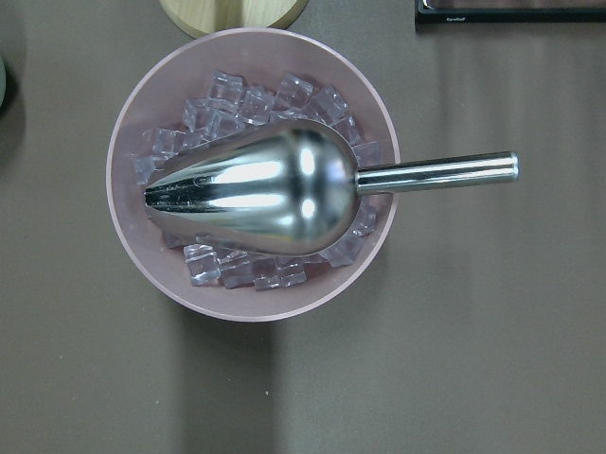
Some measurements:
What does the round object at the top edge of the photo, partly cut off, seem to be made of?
It seems to be made of light-coloured wood.
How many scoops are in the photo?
Just one.
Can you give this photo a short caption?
Metal scoop on clear cubes in a pink bowl
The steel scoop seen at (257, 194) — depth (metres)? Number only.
0.284
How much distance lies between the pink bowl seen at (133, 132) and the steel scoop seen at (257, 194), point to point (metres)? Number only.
0.105
